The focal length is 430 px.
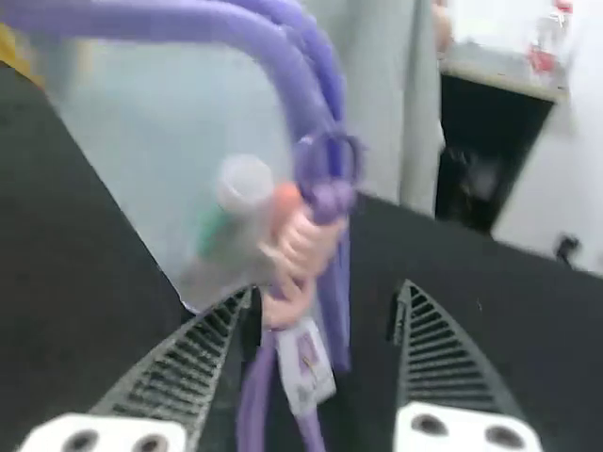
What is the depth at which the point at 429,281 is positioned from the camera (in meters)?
0.330

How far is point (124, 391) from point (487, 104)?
1.417m

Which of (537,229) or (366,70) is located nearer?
(366,70)

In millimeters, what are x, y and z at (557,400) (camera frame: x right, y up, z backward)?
(158, -109, -258)

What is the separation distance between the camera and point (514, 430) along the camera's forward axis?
7.5 centimetres

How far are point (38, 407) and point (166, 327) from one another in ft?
0.249

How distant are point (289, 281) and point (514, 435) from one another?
79 mm

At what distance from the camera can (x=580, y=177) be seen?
134.3cm

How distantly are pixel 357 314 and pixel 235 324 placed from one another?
196mm

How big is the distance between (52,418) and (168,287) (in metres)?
0.101

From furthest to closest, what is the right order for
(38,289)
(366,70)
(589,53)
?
(589,53)
(366,70)
(38,289)

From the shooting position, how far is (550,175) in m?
1.410

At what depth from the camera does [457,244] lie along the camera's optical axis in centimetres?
37.1

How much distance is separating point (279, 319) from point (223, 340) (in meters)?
0.041

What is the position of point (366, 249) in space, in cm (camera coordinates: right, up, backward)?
(5.8, -2.4, -35.2)

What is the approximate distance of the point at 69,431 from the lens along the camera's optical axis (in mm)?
74

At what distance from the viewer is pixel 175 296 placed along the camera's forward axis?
0.944ft

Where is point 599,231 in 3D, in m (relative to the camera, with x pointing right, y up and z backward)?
(0.952, -0.035, -1.345)

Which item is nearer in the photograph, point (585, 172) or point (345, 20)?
point (345, 20)

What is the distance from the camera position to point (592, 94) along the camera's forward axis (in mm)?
1258

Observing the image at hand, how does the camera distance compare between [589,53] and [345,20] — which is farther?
[589,53]

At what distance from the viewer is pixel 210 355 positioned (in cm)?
9.7

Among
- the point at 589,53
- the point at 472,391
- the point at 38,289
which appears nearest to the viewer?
the point at 472,391
